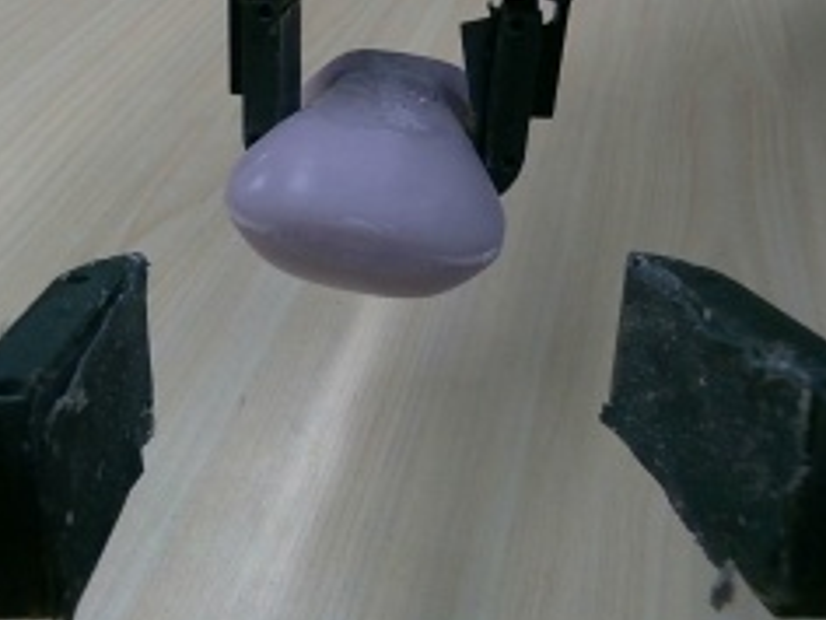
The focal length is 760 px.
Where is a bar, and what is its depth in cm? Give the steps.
Pixel: (369, 187)
Edge pixels: (232, 220), (474, 148)
Span in the image = sqrt((474 - 232)^2 + (220 - 148)^2) = 252 px
True span ≈ 4.9 cm
Distance = focal length * true span / span in the image = 760 * 4.9 / 252 = 14.8 cm
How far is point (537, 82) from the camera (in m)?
0.15
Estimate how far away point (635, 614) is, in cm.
17.2
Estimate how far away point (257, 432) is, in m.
0.22
